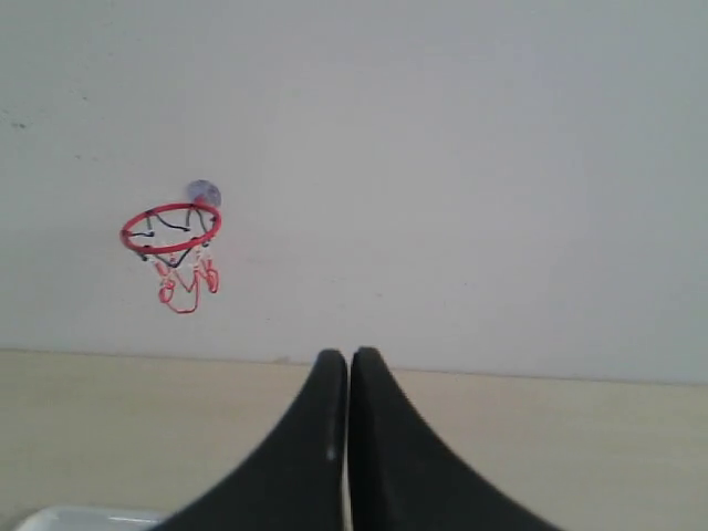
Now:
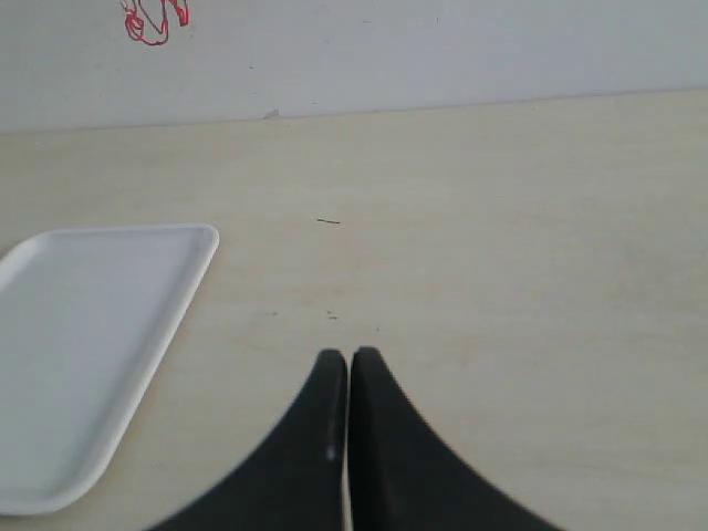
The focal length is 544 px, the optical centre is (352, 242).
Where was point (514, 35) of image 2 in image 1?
[515, 323]
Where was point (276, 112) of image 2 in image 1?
[286, 359]
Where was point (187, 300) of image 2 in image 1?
out of view
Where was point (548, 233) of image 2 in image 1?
out of view
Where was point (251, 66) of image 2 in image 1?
[269, 319]
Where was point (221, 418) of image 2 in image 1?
out of view
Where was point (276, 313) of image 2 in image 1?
out of view
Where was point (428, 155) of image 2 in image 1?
hidden
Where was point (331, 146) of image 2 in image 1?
hidden
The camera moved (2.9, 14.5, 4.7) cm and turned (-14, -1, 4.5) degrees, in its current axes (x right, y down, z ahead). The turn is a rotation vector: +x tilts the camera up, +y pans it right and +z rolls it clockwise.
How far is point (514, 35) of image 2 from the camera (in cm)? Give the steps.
Same point in image 1: (515, 323)
Lens distortion: small
With the camera's turn undone = (515, 323) rotated by (14, 1, -4.5) degrees = (525, 176)
Shift in y = 176 - 35 = 141 px
Pixels from centre = 176 - 242 = -66 px
Depth = (focal length × move down - pixels from centre × move ahead) / shift = (544 × 14.5 - (-66) × 4.7) / 141 = (7888 - (-310.2)) / 141 = 8198.2 / 141 = 58.1 cm
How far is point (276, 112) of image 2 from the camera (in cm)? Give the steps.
Same point in image 1: (286, 359)
Lens distortion: small
With the camera's turn undone = (286, 359) rotated by (14, 1, -4.5) degrees = (301, 229)
Shift in y = 229 - 112 = 117 px
Pixels from centre = 229 - 242 = -13 px
Depth = (focal length × move down - pixels from centre × move ahead) / shift = (544 × 14.5 - (-13) × 4.7) / 117 = (7888 - (-61.1)) / 117 = 7949.1 / 117 = 67.9 cm
